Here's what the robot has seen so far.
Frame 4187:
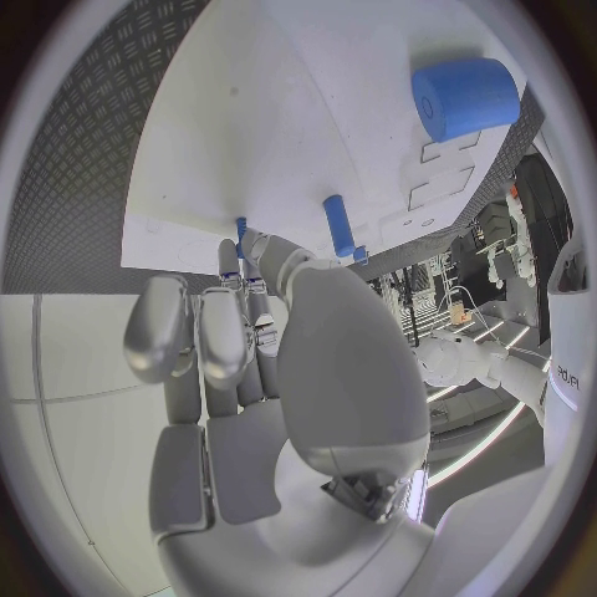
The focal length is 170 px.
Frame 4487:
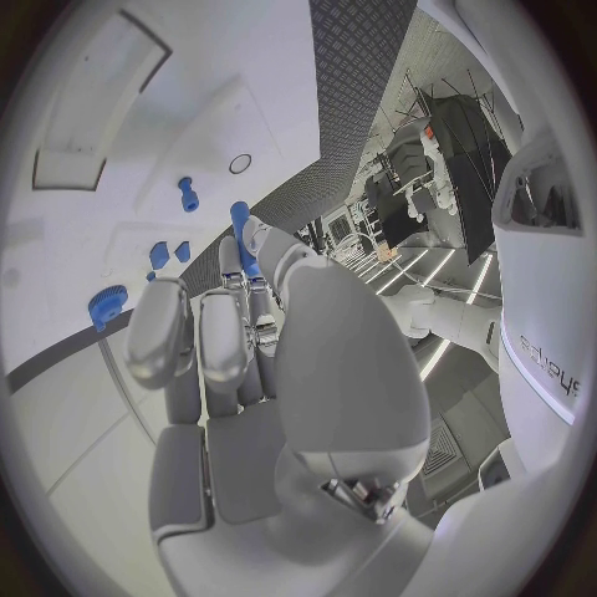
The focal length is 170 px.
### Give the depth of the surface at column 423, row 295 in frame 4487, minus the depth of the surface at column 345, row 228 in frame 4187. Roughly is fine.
9 inches.

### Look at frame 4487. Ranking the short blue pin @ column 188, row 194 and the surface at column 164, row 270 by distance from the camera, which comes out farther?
The surface at column 164, row 270.

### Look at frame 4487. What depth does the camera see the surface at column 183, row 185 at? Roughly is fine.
About 4 inches.

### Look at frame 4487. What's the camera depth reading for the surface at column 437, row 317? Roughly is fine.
About 13 inches.

